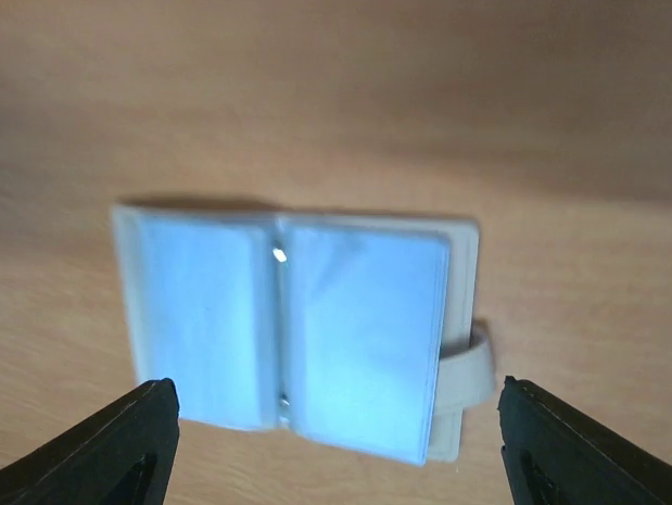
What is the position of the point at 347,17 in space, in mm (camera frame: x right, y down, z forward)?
(4, -82, 148)

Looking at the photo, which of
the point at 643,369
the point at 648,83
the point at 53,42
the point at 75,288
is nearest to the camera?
the point at 648,83

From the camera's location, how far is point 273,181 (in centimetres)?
17.1

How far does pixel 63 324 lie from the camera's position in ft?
0.723

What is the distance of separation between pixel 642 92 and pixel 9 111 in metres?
0.254

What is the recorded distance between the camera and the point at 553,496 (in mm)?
78

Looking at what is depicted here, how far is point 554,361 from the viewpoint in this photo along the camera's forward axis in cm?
16.1

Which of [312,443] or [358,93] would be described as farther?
[312,443]

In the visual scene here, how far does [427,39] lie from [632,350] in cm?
13.2

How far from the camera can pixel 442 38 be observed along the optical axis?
0.142 m

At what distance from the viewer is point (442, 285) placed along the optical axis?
16.2 centimetres

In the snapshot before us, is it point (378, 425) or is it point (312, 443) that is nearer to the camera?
point (378, 425)

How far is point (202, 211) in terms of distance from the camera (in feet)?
0.598

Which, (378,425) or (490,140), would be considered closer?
(490,140)

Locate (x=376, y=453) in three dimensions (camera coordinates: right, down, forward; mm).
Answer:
(17, 85, 180)

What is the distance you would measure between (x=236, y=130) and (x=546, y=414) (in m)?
0.144

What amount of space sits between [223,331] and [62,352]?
10.5 cm

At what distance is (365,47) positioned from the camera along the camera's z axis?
0.489 feet

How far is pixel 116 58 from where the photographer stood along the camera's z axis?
0.174 meters

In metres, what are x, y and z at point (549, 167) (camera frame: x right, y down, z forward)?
(0.073, -0.029, 0.144)

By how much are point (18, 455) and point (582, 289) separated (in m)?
0.323

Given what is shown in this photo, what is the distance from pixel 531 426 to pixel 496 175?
0.307ft

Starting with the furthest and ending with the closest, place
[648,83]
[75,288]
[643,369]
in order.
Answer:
1. [75,288]
2. [643,369]
3. [648,83]
